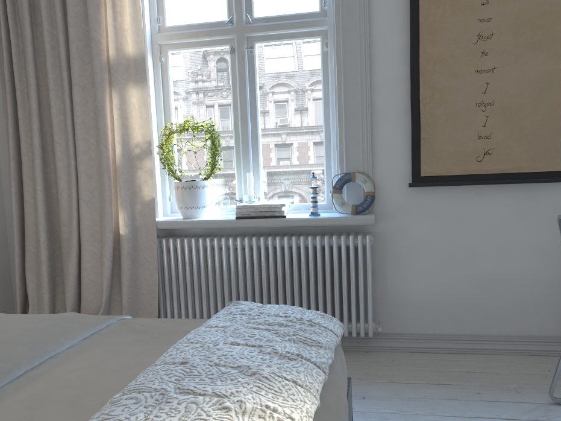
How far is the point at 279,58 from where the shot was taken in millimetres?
3028

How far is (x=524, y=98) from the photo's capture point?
8.71ft

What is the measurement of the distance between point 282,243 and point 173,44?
4.33ft

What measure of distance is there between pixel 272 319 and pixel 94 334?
0.56 m

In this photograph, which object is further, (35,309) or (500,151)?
(35,309)

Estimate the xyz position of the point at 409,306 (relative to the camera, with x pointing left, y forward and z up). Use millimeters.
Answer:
(-701, 2889, -519)

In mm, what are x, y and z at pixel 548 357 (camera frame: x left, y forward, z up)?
(-1361, 2691, -748)

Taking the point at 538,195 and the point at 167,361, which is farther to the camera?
the point at 538,195

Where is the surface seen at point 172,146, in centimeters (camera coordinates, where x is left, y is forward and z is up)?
(64, 317, 38)

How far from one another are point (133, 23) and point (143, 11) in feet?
0.91

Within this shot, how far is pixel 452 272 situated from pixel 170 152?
174 cm

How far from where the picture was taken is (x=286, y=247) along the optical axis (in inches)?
112

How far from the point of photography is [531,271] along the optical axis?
2.76 m

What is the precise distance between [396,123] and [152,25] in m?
1.50

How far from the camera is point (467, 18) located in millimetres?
2669

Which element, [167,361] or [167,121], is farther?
[167,121]

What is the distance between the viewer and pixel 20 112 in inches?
116

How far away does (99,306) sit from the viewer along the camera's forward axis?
9.58 feet

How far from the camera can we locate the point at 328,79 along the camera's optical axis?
2.96 meters

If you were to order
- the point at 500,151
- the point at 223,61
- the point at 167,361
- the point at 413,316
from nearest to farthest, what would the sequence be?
1. the point at 167,361
2. the point at 500,151
3. the point at 413,316
4. the point at 223,61

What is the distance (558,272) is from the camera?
273 centimetres

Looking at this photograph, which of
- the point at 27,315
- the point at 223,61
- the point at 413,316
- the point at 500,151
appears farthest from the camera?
the point at 223,61

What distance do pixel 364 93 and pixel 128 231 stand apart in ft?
4.77
